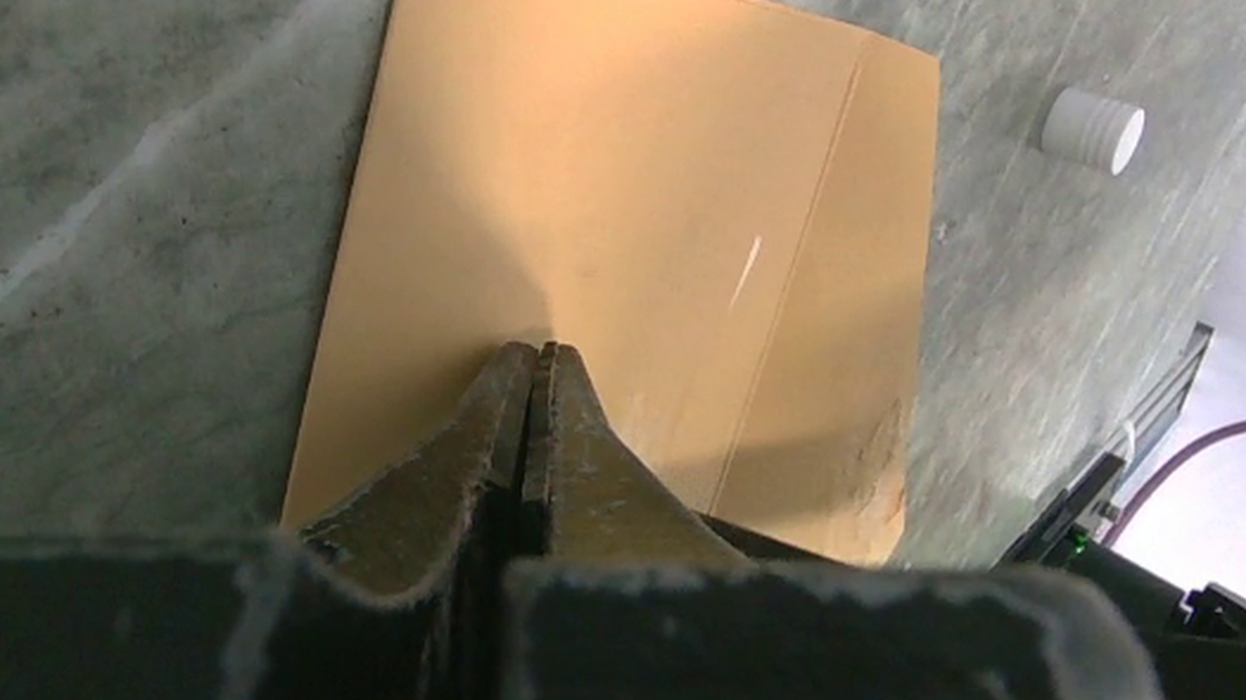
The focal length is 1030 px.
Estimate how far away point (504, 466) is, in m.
0.097
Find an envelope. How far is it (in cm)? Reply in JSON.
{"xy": [644, 172], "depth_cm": 15.5}
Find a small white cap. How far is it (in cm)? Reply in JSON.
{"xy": [1092, 131], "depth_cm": 28.2}
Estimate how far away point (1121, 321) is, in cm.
48.0
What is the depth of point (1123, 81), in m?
0.331
